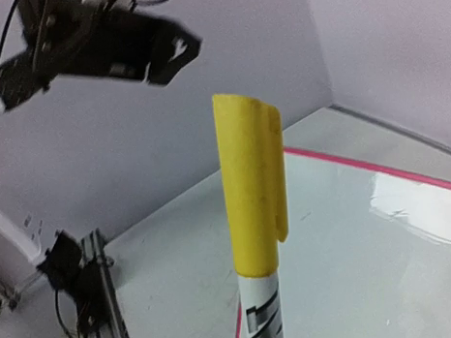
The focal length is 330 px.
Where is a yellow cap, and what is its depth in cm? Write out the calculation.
Location: (249, 128)
Opposite edges: (245, 97), (265, 275)
Apparent size = √((265 − 245)² + (275 − 97)²) = 179 px
Actual size ≈ 4.1 cm
Distance = focal length × actual size ÷ apparent size = 330 × 4.1 ÷ 179 = 7.6 cm
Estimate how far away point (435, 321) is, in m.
0.236
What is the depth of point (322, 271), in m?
0.311
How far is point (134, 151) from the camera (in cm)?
73.5
